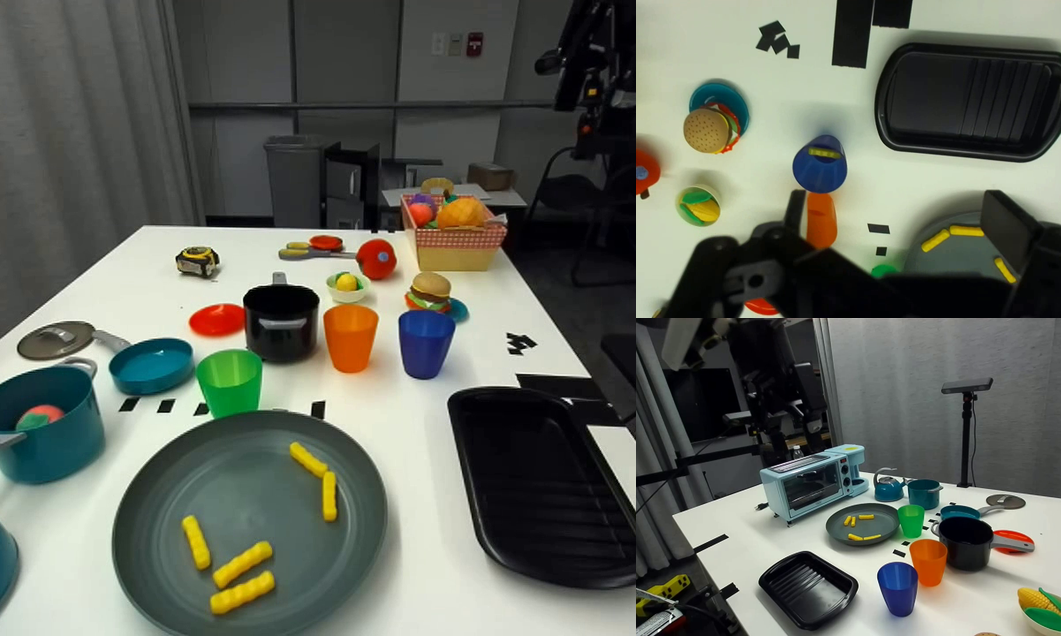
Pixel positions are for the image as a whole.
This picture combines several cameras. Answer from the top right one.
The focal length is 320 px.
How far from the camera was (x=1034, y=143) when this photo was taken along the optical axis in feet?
1.59

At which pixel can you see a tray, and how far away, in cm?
[931, 97], 48.3 cm

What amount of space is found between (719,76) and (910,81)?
29.2 centimetres

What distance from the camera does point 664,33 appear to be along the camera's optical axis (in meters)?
0.48

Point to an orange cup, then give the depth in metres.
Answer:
(823, 223), 0.521 metres

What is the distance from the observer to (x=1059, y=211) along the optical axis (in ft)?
1.78

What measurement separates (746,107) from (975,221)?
1.373 ft

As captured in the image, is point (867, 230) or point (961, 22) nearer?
point (961, 22)

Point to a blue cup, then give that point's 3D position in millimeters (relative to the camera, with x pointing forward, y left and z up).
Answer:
(819, 174), at (507, 46, -24)

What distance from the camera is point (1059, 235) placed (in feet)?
0.39

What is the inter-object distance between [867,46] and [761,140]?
224mm

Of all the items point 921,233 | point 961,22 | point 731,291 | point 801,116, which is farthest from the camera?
point 921,233

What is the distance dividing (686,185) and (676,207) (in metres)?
0.04

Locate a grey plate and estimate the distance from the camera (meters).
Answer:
(950, 259), 0.584 meters

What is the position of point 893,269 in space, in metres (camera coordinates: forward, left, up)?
(0.607, -0.082, -0.206)

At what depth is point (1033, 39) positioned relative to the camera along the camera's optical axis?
1.477 ft

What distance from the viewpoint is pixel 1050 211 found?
1.779ft

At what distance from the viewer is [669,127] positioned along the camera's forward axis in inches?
21.13

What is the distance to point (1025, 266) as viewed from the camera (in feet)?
0.31

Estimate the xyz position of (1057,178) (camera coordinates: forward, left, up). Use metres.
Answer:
(0.520, -0.321, -0.030)

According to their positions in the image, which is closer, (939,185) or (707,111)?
(707,111)
